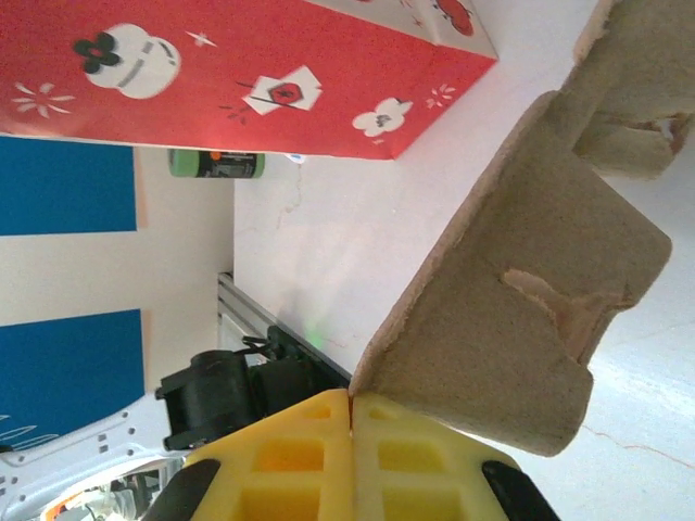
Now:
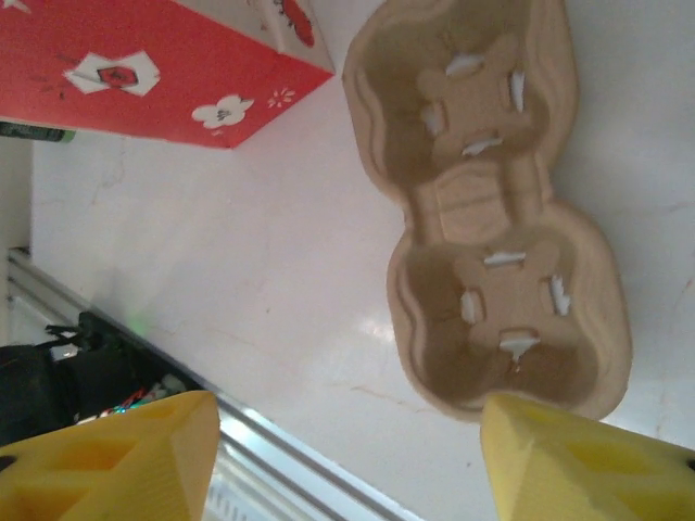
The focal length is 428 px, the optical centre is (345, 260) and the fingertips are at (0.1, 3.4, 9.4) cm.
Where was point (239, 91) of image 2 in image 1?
[397, 94]
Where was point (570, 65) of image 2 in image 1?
out of view
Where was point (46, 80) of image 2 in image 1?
[230, 108]
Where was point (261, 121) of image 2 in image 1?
[421, 124]
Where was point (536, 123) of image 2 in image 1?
out of view
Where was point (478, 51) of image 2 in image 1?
out of view
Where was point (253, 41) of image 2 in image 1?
[407, 37]
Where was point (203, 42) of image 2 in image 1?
[358, 47]
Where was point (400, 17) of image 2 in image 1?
out of view
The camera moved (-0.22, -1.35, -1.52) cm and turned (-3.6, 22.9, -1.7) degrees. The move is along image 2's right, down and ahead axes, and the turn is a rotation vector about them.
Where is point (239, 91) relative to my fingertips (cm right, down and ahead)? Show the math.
In image 1: (397, 94)
Lens distortion: small
Without the rotation = (397, 94) rotated by (3.6, -22.9, 1.7) degrees = (227, 55)
Shift in y = 55 − 91 = -36 px
Pixels from centre = 55 − 260 = -205 px
Depth = (focal length × move down − pixels from centre × move ahead) / shift = (428 × (-1.35) − (-205) × (-1.52)) / (-36) = (-577.8 − 311.6) / (-36) = -889.4 / (-36) = 24.7 cm
Right of the camera = (x − centre x) × depth / focal length = (239 − 345) × 24.7 / 428 = -6.1 cm
Down from the camera = (y − centre y) × depth / focal length = (91 − 260) × 24.7 / 428 = -9.8 cm
Offset = (right, down, depth) − fingertips = (-6.1, -9.8, 24.7) − (0.1, 3.4, 9.4) = (-6.2, -13.2, 15.3) cm
Would closing now pinch that exact spot? no
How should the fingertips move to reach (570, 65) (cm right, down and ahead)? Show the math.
In image 1: out of view, so can't triangulate
Depth by eye ≈ 16.8 cm
Right of the camera ≈ 9.0 cm
Down from the camera ≈ -7.8 cm
Offset = (right, down, depth) − fingertips = (9.0, -7.8, 16.8) − (0.1, 3.4, 9.4) = (8.9, -11.2, 7.4) cm
Would closing now pinch that exact spot? no
